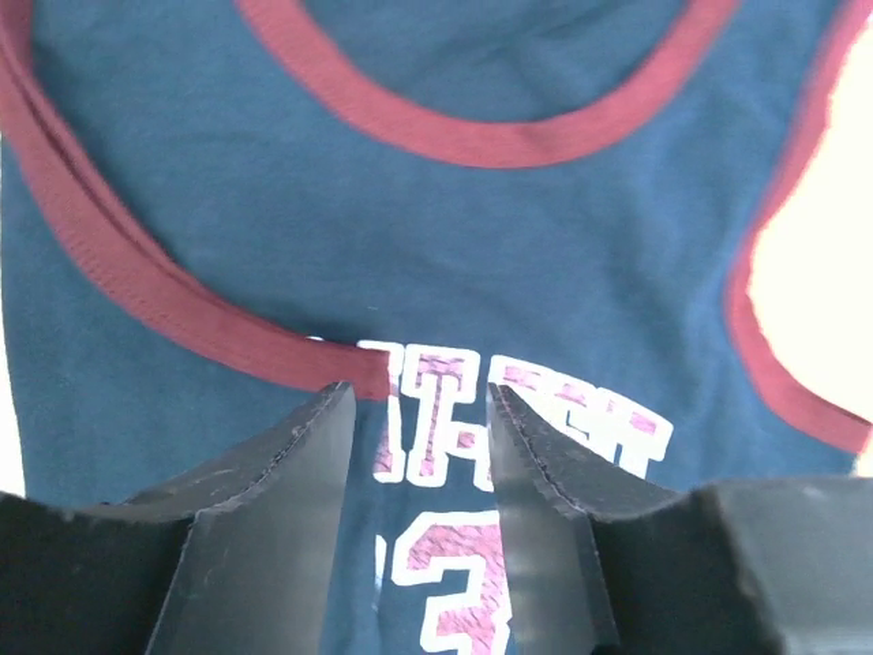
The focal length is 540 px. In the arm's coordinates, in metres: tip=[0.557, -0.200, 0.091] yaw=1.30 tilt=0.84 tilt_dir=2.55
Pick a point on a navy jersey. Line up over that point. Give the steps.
Navy jersey: pixel (416, 201)
Where the gripper would land: (375, 363)
Offset right in the image: about 0.016 m
Offset up in the image: about 0.061 m
Image right, in the arm's axes = (cos(yaw), sin(yaw)) = (cos(1.30), sin(1.30)) = (0.267, 0.964)
Image up, in the arm's axes = (-sin(yaw), cos(yaw)) = (-0.964, 0.267)
Move = offset right * image right + offset up * image up = 0.016 * (0.267, 0.964) + 0.061 * (-0.964, 0.267) = (-0.055, 0.032) m
New position = tip + move = (0.557, -0.200) + (-0.055, 0.032) = (0.502, -0.168) m
Distance to move = sqrt((-0.055)^2 + 0.032^2) = 0.064 m
Lined up already (within 0.02 m)? 0.064 >= 0.02, so no
